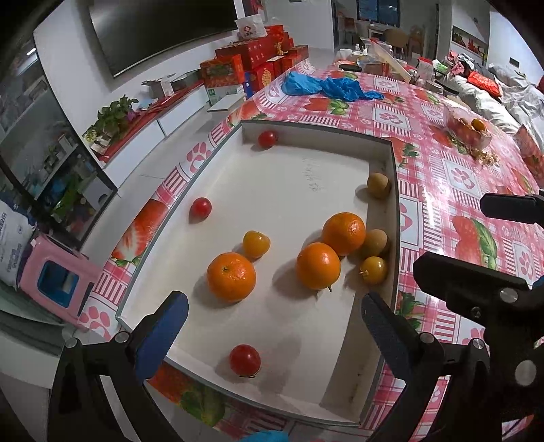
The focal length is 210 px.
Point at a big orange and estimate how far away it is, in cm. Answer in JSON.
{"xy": [231, 275], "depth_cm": 15.0}
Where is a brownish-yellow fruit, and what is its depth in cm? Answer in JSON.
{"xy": [378, 183], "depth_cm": 19.8}
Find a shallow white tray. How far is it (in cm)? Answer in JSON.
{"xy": [320, 355], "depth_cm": 14.0}
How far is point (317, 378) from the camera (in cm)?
13.0
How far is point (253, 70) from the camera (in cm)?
150.0
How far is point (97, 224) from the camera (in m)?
1.030
